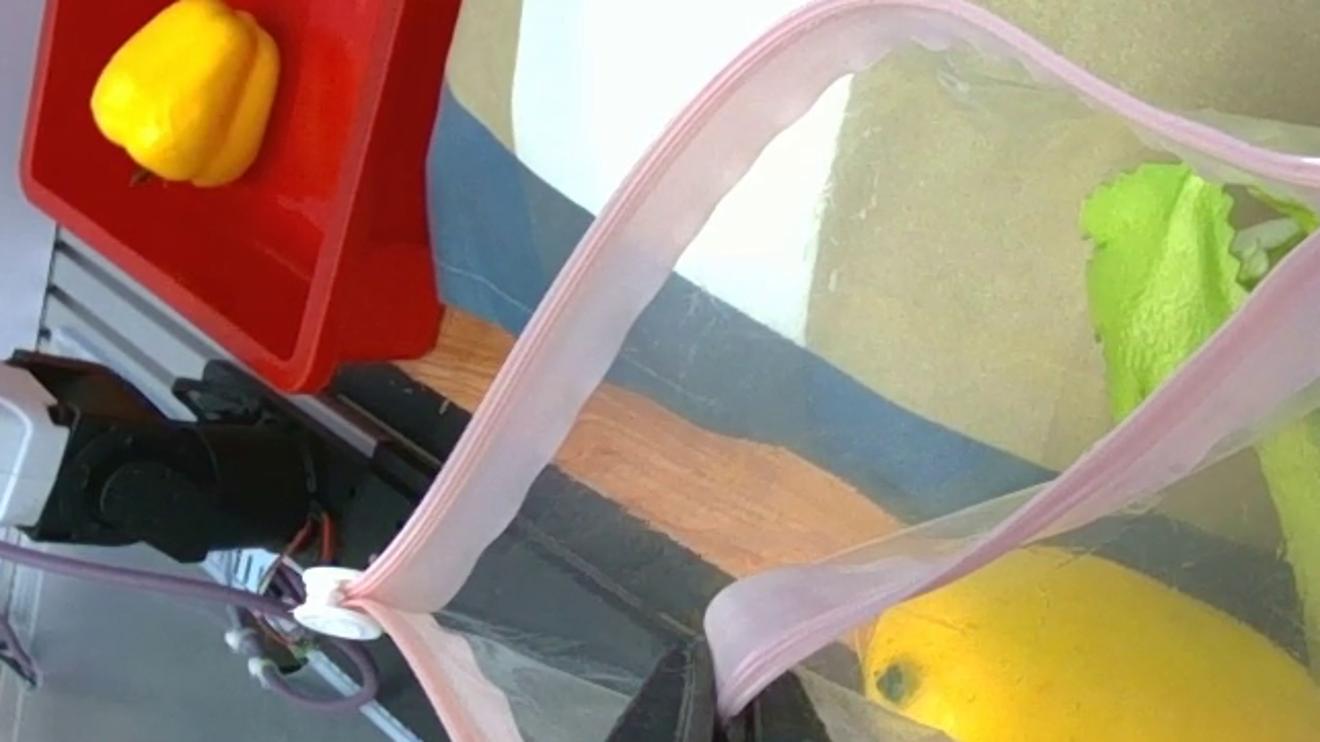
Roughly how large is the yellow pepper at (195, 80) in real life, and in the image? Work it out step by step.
Real span ≈ 8.9 cm
Edges: (150, 171), (231, 9)
Span in pixels = √((231 - 150)² + (171 - 9)²) = 181 px
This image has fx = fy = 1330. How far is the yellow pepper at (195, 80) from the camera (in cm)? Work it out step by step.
Depth = focal length × real span / span in pixels = 1330 × 8.9 / 181 = 65.4 cm
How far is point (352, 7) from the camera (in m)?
0.64
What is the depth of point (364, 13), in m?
0.64
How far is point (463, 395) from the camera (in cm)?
61.0
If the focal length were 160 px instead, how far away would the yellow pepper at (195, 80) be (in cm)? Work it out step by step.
Depth = focal length × real span / span in pixels = 160 × 8.9 / 181 = 7.9 cm
